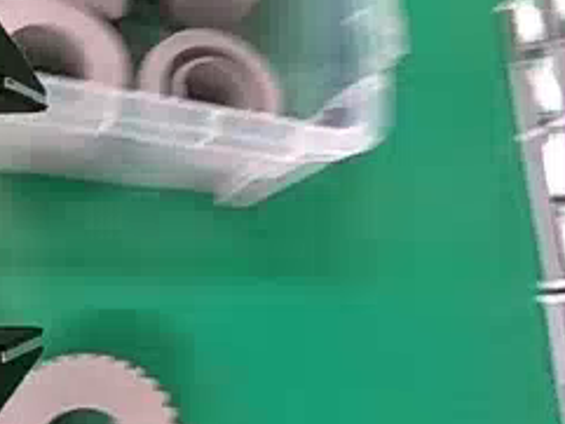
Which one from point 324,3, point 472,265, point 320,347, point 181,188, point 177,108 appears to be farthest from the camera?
point 472,265

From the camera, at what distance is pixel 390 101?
48.9cm

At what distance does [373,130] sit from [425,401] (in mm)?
258

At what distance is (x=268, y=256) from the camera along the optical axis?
0.390 m

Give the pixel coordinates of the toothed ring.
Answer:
(148,413)

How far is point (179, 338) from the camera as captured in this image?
344 millimetres

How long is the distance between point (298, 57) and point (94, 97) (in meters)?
0.186

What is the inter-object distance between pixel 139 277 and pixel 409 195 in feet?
0.840

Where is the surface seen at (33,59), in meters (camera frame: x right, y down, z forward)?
(-0.162, -0.099, 0.322)

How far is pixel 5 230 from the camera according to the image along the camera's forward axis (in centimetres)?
31.0

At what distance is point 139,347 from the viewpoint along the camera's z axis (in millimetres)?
330

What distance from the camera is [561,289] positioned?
506 millimetres

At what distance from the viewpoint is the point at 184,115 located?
0.228 m

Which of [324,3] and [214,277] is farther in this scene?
[214,277]

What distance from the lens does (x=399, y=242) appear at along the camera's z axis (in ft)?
1.483

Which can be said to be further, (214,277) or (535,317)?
(535,317)

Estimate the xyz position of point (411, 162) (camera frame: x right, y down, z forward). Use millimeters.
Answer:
(120, -46, 482)

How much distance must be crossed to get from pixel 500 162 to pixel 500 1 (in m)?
0.208
